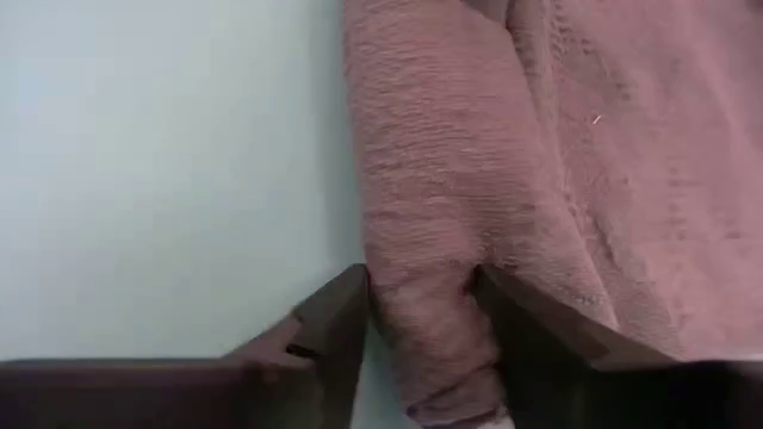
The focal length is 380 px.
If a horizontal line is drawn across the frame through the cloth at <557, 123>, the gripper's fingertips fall below it.
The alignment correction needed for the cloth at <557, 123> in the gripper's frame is 5.4 cm right and 3.8 cm up.
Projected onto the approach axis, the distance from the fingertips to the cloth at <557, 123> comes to 4.9 cm.
